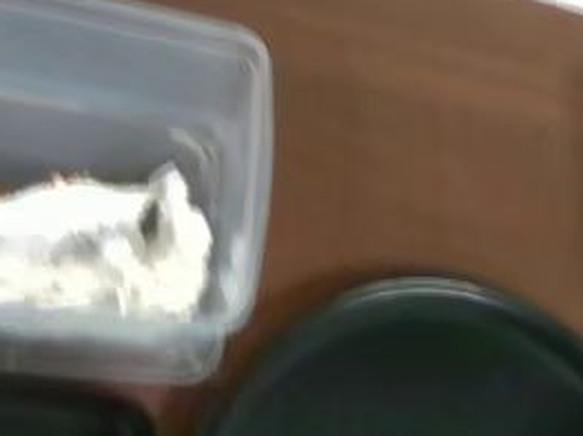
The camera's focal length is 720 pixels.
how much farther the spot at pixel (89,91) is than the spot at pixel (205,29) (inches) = 2.7
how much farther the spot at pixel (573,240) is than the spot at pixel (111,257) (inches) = 5.6
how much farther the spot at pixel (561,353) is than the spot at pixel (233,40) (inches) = 2.8
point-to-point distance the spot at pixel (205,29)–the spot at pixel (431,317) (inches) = 9.6
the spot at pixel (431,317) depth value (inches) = 19.8
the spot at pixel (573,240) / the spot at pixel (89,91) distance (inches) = 15.1
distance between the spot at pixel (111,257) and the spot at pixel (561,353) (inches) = 12.6
